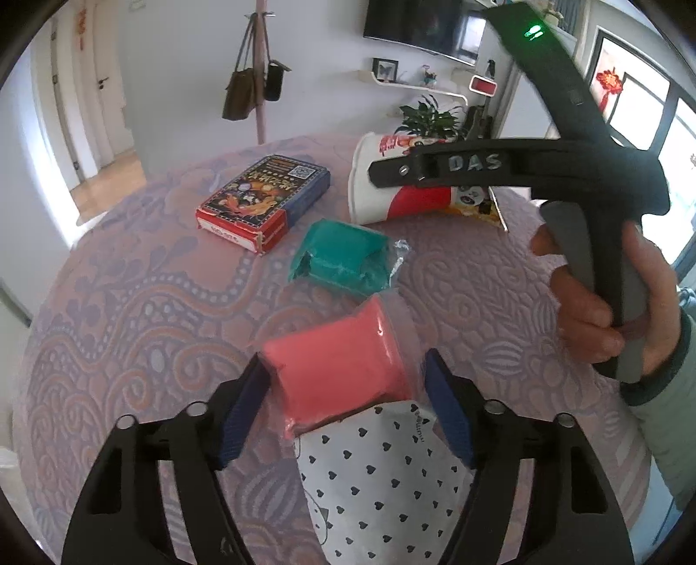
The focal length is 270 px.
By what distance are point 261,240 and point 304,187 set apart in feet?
0.181

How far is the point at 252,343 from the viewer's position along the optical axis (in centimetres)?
13.0

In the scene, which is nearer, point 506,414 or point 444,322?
point 506,414

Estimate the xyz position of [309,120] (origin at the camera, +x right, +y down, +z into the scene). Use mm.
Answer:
(-241, -1045, 1426)

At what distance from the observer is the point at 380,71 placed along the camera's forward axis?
130.7cm

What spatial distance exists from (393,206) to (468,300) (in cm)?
7.9

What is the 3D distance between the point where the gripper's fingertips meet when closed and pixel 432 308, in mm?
59

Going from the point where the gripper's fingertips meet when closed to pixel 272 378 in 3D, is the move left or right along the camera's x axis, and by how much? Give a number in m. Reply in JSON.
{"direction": "left", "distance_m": 0.034}

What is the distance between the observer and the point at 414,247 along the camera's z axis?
18.1 centimetres

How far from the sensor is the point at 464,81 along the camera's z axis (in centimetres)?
151.7

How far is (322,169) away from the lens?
7.72 inches

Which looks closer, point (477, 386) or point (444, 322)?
point (477, 386)

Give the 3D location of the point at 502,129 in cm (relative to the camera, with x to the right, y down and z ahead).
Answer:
(147.0, -149.8, 189.9)

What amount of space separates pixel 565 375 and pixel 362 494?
0.153 meters

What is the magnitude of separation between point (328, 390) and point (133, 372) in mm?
112

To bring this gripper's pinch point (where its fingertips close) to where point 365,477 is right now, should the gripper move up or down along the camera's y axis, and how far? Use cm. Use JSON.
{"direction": "down", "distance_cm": 3.8}

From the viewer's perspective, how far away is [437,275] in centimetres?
16.8

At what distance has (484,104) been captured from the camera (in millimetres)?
1843

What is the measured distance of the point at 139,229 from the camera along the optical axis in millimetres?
168

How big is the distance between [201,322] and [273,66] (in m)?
1.312

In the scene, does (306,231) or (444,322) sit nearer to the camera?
(444,322)

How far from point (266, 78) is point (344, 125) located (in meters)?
0.744

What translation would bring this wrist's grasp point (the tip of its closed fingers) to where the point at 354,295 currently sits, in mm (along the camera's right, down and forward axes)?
(4, -30, 22)

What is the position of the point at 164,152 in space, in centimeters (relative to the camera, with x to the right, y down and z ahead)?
(-103.2, -76.3, 110.4)

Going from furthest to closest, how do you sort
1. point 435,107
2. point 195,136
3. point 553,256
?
point 435,107
point 195,136
point 553,256

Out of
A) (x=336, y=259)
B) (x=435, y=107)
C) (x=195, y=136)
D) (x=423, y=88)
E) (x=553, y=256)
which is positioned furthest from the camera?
(x=435, y=107)

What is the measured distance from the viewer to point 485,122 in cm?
195.3
